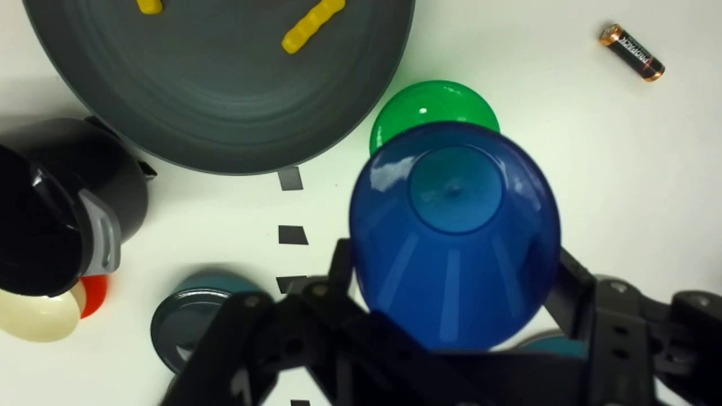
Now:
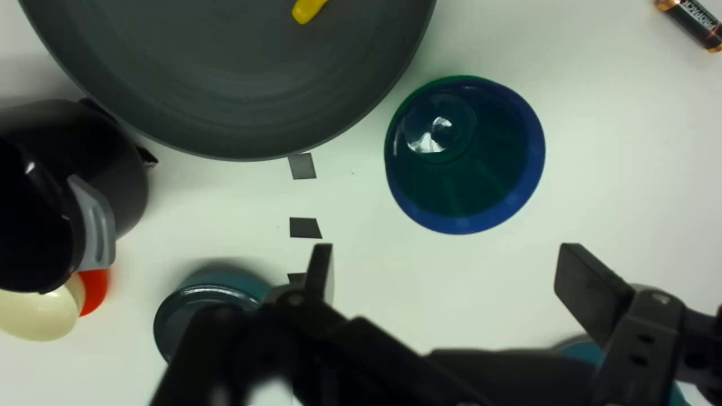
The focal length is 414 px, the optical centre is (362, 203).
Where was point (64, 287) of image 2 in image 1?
[69, 291]
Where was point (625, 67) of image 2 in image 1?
[575, 93]
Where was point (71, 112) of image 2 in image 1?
[78, 130]
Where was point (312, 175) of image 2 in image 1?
[299, 186]
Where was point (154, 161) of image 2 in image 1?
[154, 174]
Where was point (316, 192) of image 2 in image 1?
[303, 202]
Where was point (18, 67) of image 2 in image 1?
[27, 88]
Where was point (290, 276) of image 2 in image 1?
[278, 279]
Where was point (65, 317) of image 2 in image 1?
[67, 319]
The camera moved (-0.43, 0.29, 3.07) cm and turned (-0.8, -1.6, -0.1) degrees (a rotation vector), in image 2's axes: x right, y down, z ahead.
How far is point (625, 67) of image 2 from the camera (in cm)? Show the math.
Same point in image 1: (575, 93)
Lens distortion: small
Corrected for the turn = (575, 93) rotated by (0.8, 1.6, 0.1) degrees = (591, 85)
Parallax in x = 591 − 625 = -34 px
Pixels from centre = 591 − 362 = 229 px
Depth = (focal length × move right − pixels from centre × move ahead) / parallax = (414 × (-0.43) − 229 × 3.07) / (-34) = (-178.02 − 703.03) / (-34) = -881.05 / (-34) = 25.9 cm
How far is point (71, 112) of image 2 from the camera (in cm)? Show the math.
Same point in image 1: (78, 130)
Lens distortion: small
Corrected for the turn = (78, 130) rotated by (0.8, 1.6, 0.1) degrees = (94, 125)
Parallax in x = 94 − 71 = 23 px
Pixels from centre = 94 − 362 = -268 px
Depth = (focal length × move right − pixels from centre × move ahead) / parallax = (414 × (-0.43) − (-268) × 3.07) / 23 = (-178.02 − (-822.76)) / 23 = 644.74 / 23 = 28.0 cm
